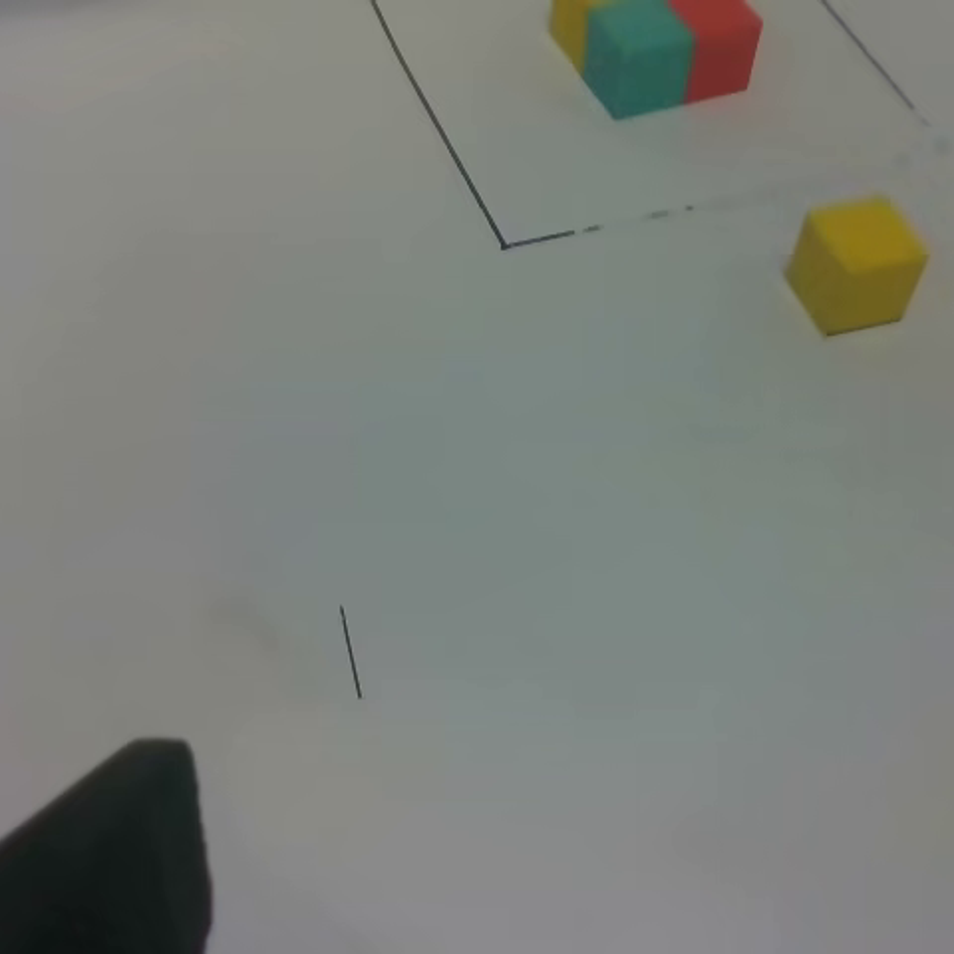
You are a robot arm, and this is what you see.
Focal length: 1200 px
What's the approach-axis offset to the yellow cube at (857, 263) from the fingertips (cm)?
around 38.9 cm
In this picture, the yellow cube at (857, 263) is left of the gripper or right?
right
